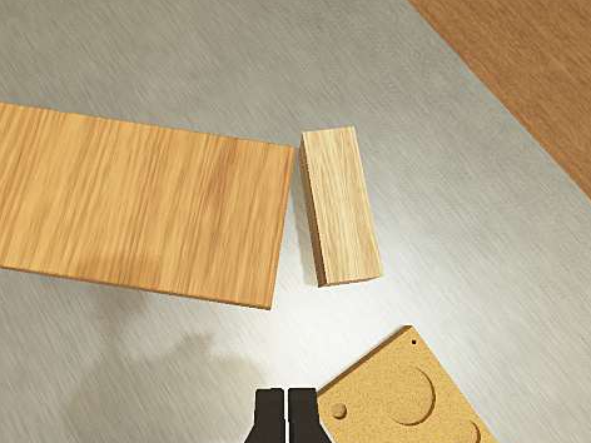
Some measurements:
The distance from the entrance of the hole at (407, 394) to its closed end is 7 mm.
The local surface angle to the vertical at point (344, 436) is 90°.
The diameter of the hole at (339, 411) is 14 mm.
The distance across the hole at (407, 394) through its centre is 50 mm.
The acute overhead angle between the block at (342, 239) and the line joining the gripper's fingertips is 84°.
